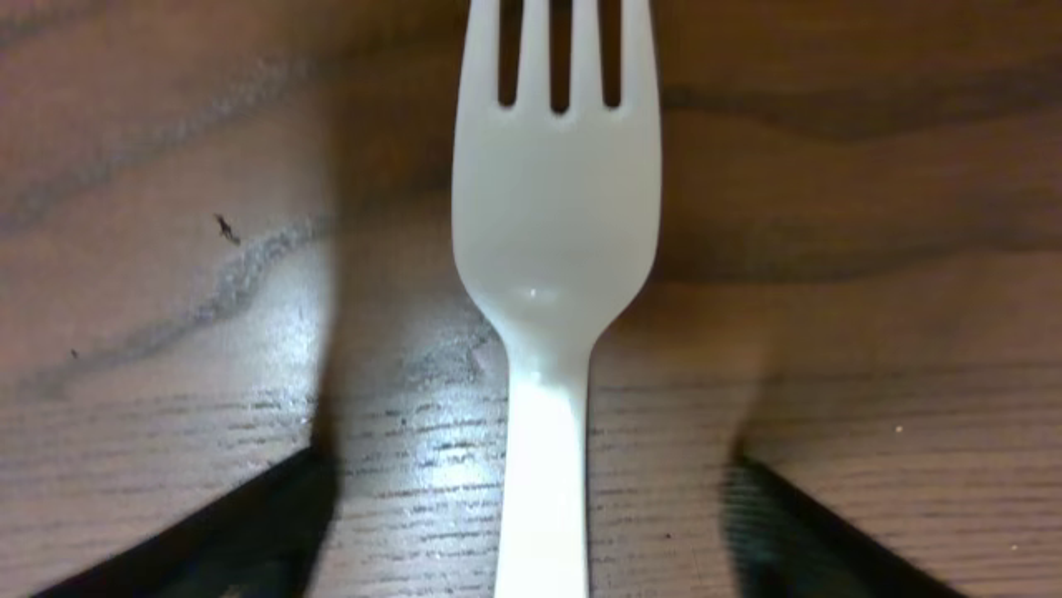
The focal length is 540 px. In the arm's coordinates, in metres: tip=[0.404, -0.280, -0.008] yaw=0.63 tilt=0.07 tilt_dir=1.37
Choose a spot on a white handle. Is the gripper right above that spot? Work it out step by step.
White handle: pixel (543, 505)
Where the gripper would land: (524, 490)
Offset right in the picture: about 0.003 m
Offset up in the picture: about -0.003 m
Picture right, in the arm's axes = (cos(yaw), sin(yaw)) = (cos(0.63), sin(0.63)) = (0.808, 0.589)
Picture up, in the arm's axes = (-sin(yaw), cos(yaw)) = (-0.589, 0.808)
Move = offset right * picture right + offset up * picture up = 0.003 * (0.808, 0.589) + (-0.003) * (-0.589, 0.808) = (0.004, -0.001) m
Goal = tip + move = (0.404, -0.280) + (0.004, -0.001) = (0.408, -0.281) m
Distance to move = sqrt(0.004^2 + (-0.001)^2) = 0.004 m
Lined up (within 0.02 m)? 0.004 < 0.02, so yes
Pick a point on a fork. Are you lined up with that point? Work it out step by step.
Fork: pixel (555, 171)
Where the gripper would land: (524, 490)
Offset right in the picture: about 0.003 m
Offset up in the picture: about 0.057 m
Picture right, in the arm's axes = (cos(yaw), sin(yaw)) = (cos(0.63), sin(0.63)) = (0.808, 0.589)
Picture up, in the arm's axes = (-sin(yaw), cos(yaw)) = (-0.589, 0.808)
Move = offset right * picture right + offset up * picture up = 0.003 * (0.808, 0.589) + 0.057 * (-0.589, 0.808) = (-0.031, 0.048) m
Goal = tip + move = (0.404, -0.280) + (-0.031, 0.048) = (0.373, -0.232) m
Distance to move = sqrt((-0.031)^2 + 0.048^2) = 0.057 m
Lined up (within 0.02 m)? 0.057 >= 0.02, so no
